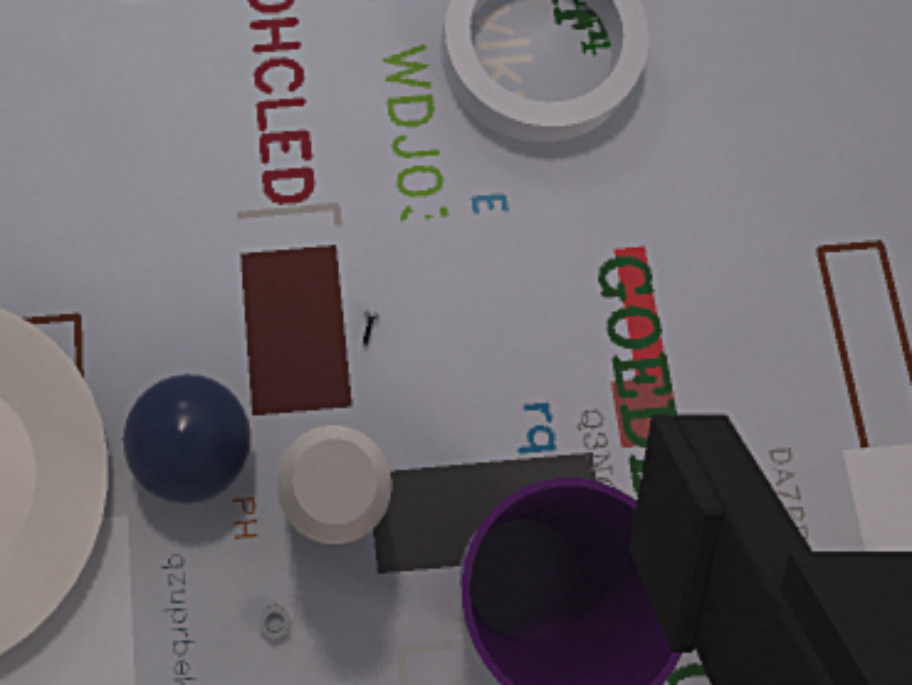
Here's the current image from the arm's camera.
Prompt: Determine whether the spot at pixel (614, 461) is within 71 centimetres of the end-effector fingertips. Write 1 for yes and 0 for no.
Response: 1

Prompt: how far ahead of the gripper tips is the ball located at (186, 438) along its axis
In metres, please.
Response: Around 0.275 metres.

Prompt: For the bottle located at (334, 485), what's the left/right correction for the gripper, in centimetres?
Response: Right: 1.7 centimetres.

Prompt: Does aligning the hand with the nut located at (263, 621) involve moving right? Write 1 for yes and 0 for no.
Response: 0

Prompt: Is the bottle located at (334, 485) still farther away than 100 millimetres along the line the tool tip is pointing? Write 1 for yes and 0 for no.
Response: 1

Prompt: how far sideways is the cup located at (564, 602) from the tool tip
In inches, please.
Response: Right: 4.9 inches.

